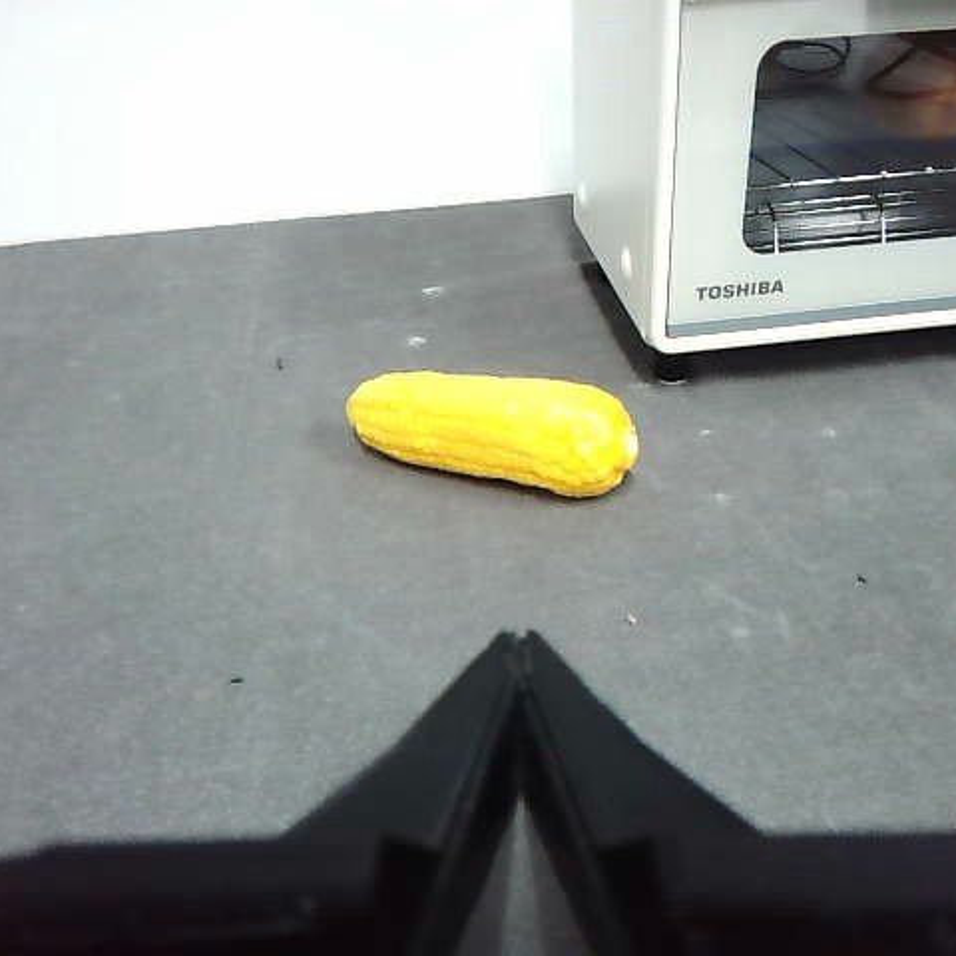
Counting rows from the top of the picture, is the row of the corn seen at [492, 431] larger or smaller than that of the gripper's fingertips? Smaller.
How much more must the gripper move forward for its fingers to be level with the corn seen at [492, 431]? 24.3 cm.
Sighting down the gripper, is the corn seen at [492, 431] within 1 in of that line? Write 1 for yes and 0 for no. 0
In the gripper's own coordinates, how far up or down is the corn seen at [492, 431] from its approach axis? Down 3.8 cm.
